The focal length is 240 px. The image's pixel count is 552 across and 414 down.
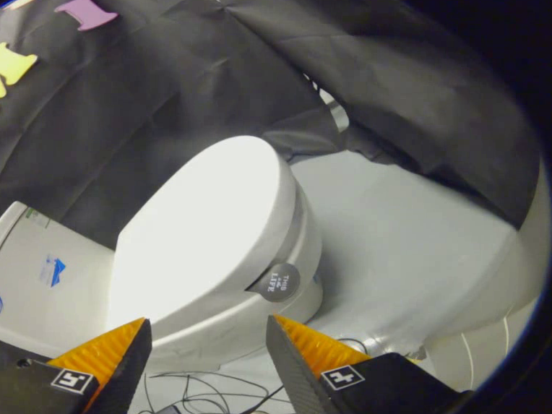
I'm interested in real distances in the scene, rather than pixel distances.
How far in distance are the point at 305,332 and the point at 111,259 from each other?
54.0 cm

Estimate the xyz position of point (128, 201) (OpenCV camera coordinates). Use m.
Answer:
(-0.596, -0.043, 0.842)

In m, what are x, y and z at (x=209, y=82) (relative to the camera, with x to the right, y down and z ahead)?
(-0.202, -0.531, 0.737)

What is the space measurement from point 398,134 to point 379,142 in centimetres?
19.2

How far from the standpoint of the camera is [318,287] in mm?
564

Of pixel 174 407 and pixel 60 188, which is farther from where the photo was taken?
pixel 60 188

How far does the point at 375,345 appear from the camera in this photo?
448mm

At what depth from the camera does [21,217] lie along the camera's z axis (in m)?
0.289

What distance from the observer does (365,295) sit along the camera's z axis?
546 millimetres

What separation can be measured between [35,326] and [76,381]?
0.419 metres

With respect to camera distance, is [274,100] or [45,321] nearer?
[45,321]

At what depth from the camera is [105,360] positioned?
6.2cm

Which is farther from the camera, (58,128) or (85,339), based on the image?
(58,128)

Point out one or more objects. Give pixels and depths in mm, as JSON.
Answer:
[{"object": "black cloth wall", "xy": [117, 110], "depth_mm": 632}, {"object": "pale floor", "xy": [406, 255], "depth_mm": 561}]

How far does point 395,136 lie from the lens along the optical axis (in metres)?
0.606

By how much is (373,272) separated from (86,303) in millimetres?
695

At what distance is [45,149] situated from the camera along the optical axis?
51.8cm

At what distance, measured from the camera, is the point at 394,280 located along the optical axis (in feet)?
1.755
